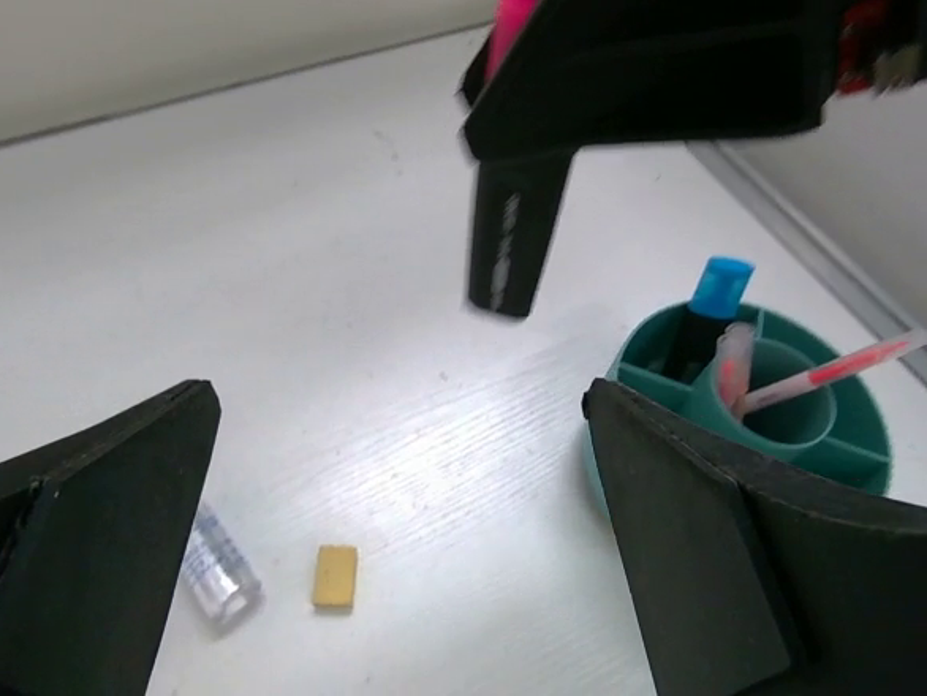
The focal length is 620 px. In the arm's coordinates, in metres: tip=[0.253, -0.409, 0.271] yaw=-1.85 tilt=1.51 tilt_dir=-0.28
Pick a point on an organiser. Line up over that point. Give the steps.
Organiser: pixel (817, 427)
Spot straight below the gripper: (391, 608)
Gap right in the picture ≈ 0.214 m
Gap up in the picture ≈ 0.064 m
Picture right, in the arm's axes = (cos(yaw), sin(yaw)) = (cos(-1.85), sin(-1.85)) = (-0.276, -0.961)
Picture up, in the arm's axes = (-sin(yaw), cos(yaw)) = (0.961, -0.276)
Move = gap right · picture right + gap up · picture up = 0.214 · (-0.276, -0.961) + 0.064 · (0.961, -0.276) = (0.002, -0.223) m
Goal = tip + move = (0.253, -0.409) + (0.002, -0.223) = (0.255, -0.632) m
Distance to move = √(0.002² + (-0.223)²) = 0.223 m
Lined up to begin with (within 0.02 m)? 0.223 ≥ 0.02, so no
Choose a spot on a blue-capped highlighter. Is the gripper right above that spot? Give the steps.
Blue-capped highlighter: pixel (714, 304)
Spot straight below the gripper: (391, 608)
Gap right in the picture ≈ 0.180 m
Gap up in the picture ≈ 0.141 m
Picture right, in the arm's axes = (cos(yaw), sin(yaw)) = (cos(-1.85), sin(-1.85)) = (-0.276, -0.961)
Picture up, in the arm's axes = (-sin(yaw), cos(yaw)) = (0.961, -0.276)
Move = gap right · picture right + gap up · picture up = 0.180 · (-0.276, -0.961) + 0.141 · (0.961, -0.276) = (0.086, -0.212) m
Goal = tip + move = (0.253, -0.409) + (0.086, -0.212) = (0.339, -0.621) m
Distance to move = √(0.086² + (-0.212)²) = 0.229 m
Lined up (within 0.02 m)? 0.229 ≥ 0.02, so no
